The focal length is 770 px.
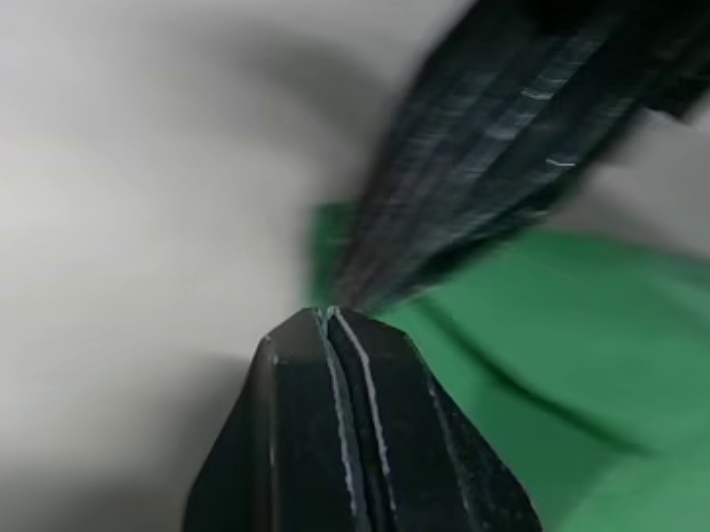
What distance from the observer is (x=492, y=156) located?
11.5 cm

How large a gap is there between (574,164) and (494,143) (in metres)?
0.012

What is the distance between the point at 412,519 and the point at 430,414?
12mm

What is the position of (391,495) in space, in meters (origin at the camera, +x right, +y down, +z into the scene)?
(0.003, 0.019, 0.062)

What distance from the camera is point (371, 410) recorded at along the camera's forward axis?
7.0 cm

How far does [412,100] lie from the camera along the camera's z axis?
121 millimetres

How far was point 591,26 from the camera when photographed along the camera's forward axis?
4.67 inches

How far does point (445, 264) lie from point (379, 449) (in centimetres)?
5.4

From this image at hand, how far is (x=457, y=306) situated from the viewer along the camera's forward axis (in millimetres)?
128

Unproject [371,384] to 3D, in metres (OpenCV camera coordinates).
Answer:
(0.001, 0.011, 0.072)

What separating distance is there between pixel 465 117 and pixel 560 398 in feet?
0.148

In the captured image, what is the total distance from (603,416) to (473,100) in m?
0.052

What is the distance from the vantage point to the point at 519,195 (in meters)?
0.114

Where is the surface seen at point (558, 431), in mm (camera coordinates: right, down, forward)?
(30, 25, 118)

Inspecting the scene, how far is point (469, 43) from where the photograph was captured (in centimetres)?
12.2

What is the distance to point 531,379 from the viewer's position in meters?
0.122

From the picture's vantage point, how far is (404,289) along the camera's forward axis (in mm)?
116

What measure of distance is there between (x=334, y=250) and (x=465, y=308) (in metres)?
0.024
